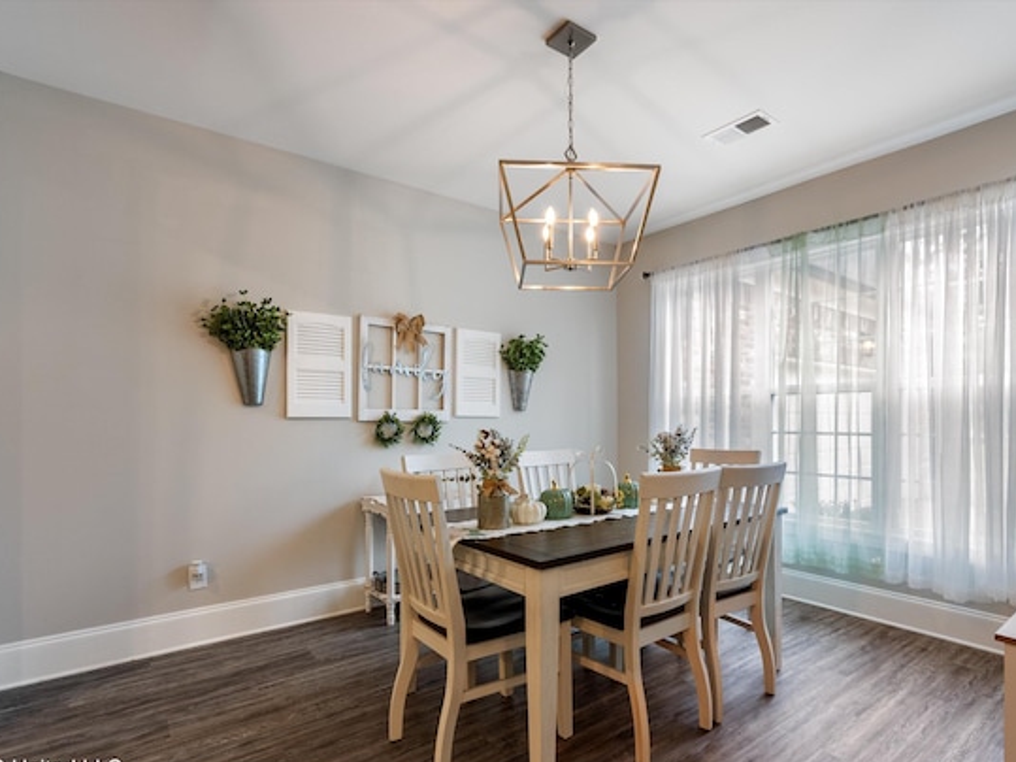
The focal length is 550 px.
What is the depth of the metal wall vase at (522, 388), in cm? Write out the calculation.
Endpoints: (520, 371), (518, 412)
True span: about 32.5 cm
Span in the image = sqrt((520 - 518)^2 + (412 - 371)^2) = 41 px
Distance = focal length * true span / span in the image = 550 * 32.5 / 41 = 436.0 cm
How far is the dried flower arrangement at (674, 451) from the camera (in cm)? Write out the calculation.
Endpoints: (645, 448), (691, 448)
True span: about 24.1 cm
Span in the image = 691 - 645 = 46 px
Distance = focal length * true span / span in the image = 550 * 24.1 / 46 = 288.2 cm
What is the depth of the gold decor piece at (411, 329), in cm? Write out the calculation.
Endpoints: (409, 315), (409, 350)
True span: about 24.4 cm
Span in the image = 350 - 315 = 35 px
Distance = focal length * true span / span in the image = 550 * 24.4 / 35 = 383.4 cm
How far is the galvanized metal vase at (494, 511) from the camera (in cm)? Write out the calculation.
Endpoints: (492, 494), (492, 530)
True span: about 14.7 cm
Span in the image = 530 - 494 = 36 px
Distance = focal length * true span / span in the image = 550 * 14.7 / 36 = 224.6 cm
